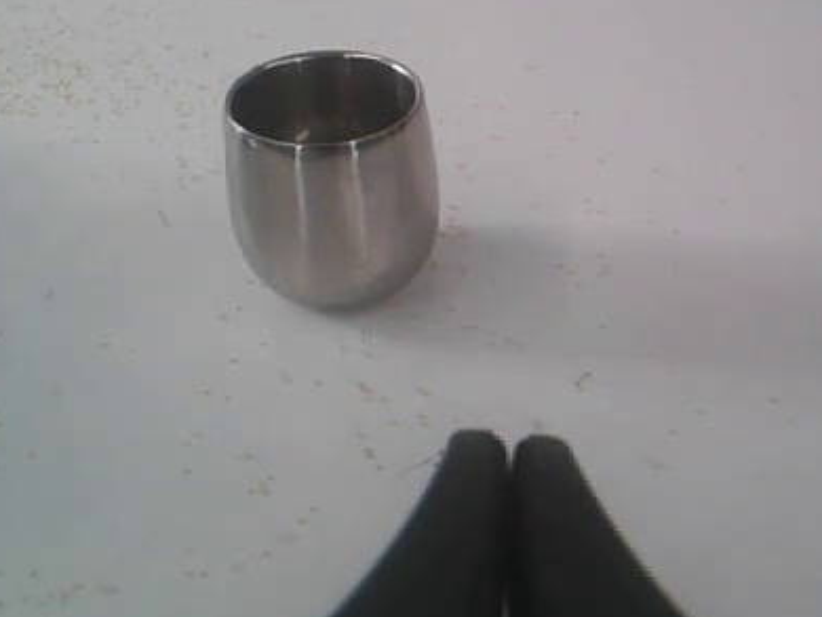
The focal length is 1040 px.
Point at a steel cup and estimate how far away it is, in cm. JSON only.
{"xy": [327, 180], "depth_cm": 35.1}
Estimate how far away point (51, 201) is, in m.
0.451
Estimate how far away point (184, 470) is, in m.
0.332
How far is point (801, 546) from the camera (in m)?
0.307
